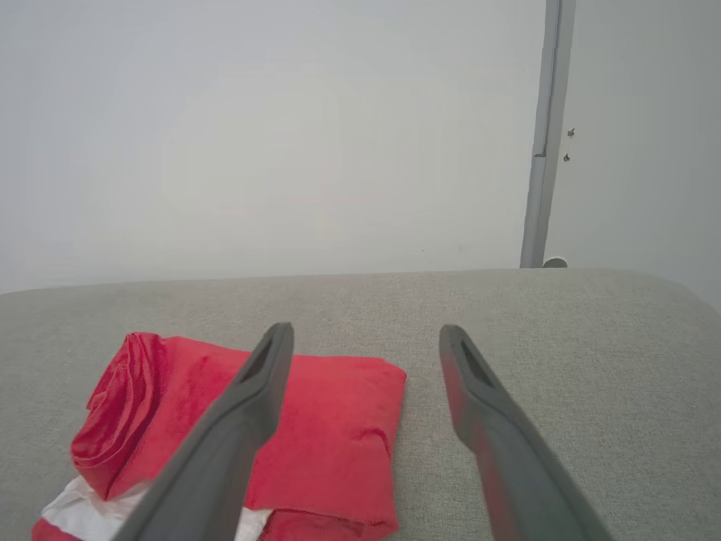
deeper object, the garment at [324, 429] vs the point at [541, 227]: The point at [541, 227].
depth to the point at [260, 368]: 8.8 cm.
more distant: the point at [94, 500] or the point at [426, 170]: The point at [426, 170].
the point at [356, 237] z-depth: 65.4 cm.
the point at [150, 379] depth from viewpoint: 25.1 cm.
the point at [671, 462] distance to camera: 22.4 cm.
